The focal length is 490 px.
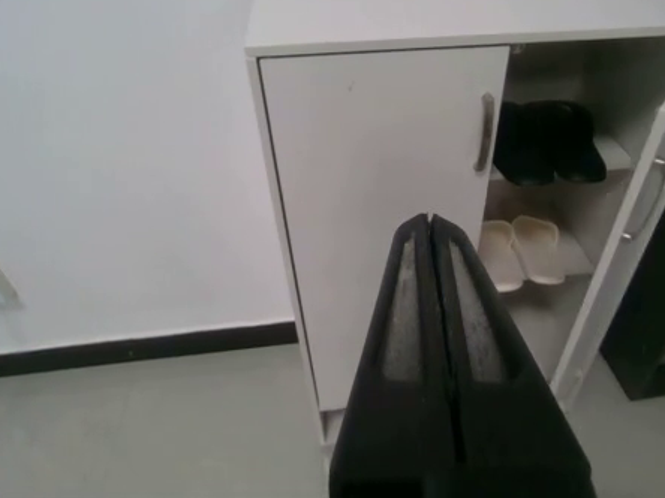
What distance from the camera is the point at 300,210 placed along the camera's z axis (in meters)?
0.478

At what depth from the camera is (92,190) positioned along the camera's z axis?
29.23 inches

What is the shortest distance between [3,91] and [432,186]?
1.766ft

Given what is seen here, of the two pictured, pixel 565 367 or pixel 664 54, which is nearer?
pixel 664 54

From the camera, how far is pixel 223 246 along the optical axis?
828 mm

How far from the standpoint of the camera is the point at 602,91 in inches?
24.16

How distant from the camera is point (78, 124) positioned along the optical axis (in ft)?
2.221

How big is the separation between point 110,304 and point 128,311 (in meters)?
0.033

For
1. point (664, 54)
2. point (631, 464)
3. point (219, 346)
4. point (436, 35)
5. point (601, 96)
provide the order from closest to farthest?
point (436, 35), point (664, 54), point (601, 96), point (631, 464), point (219, 346)

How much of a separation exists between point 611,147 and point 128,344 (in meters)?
0.875

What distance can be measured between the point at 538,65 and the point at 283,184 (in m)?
0.430

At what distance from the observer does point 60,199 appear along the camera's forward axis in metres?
0.751

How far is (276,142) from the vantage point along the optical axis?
42.8 cm

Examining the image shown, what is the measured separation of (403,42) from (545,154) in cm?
27.3

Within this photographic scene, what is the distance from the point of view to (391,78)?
1.314 ft

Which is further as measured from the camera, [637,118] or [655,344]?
[655,344]

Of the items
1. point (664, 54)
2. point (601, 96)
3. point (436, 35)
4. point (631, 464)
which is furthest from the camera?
point (631, 464)

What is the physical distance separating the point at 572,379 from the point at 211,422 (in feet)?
2.040

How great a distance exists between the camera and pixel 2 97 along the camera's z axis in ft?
2.131

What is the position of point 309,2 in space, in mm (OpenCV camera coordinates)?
(-20, -224, 452)

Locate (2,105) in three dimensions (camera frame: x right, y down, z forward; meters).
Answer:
(-0.405, -0.178, 0.656)

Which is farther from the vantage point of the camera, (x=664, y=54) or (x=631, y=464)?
(x=631, y=464)

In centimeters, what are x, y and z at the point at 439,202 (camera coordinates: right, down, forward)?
(11.0, -4.7, 49.3)
